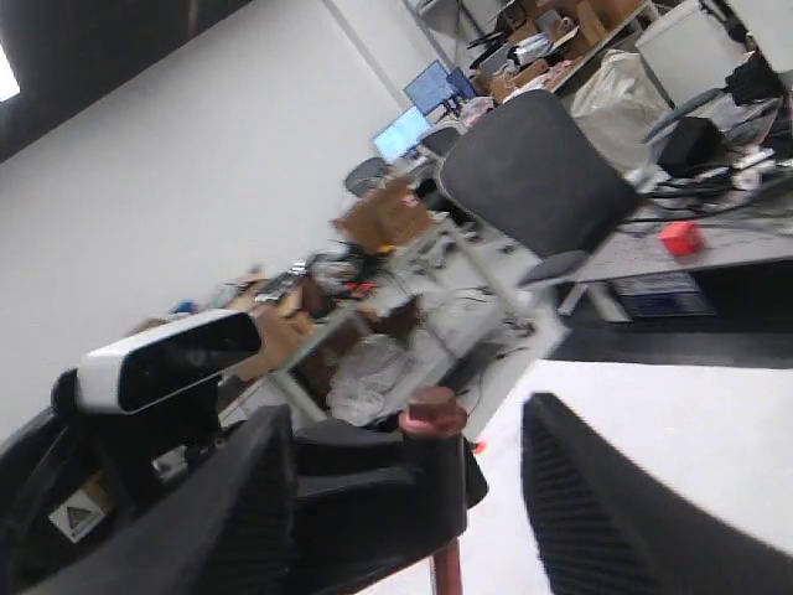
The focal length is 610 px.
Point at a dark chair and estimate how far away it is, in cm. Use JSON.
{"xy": [534, 179], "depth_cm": 147.5}
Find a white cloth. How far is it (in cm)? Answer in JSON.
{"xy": [694, 423], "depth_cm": 56.2}
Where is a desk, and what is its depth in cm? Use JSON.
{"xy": [711, 255], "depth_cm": 66.4}
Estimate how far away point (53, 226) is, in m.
2.894
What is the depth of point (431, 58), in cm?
342.4
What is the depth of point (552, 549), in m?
0.103
